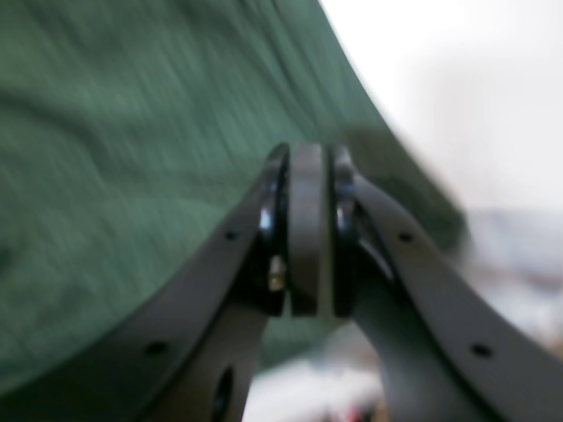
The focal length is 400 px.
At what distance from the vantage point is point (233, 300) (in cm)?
7.3

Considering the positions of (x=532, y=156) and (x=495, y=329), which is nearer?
(x=495, y=329)

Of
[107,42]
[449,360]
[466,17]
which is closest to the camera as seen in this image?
[449,360]

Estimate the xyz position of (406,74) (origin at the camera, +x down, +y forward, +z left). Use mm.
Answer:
(-60, 170, -55)

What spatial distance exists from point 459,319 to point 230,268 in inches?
1.59

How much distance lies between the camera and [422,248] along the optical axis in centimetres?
7.7

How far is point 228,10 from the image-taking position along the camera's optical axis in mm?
186

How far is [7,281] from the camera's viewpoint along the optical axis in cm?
23.8

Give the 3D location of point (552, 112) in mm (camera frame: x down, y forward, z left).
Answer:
(-41, 156, -114)

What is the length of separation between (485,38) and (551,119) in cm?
4.4

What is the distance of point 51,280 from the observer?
9.47 inches

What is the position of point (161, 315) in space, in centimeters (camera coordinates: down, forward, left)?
(1.7, 6.5, 1.9)

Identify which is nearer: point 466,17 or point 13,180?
point 466,17

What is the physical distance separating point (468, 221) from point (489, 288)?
1.30 inches

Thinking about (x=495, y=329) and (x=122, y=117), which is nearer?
(x=495, y=329)

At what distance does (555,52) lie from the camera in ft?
0.499

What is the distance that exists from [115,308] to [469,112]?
218mm

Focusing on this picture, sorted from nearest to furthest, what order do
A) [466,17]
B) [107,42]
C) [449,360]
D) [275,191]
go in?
[449,360], [275,191], [466,17], [107,42]

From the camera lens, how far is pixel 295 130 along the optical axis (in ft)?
0.624

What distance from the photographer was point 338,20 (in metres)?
0.173

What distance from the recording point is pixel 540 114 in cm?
15.8

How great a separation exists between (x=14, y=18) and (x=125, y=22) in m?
0.066
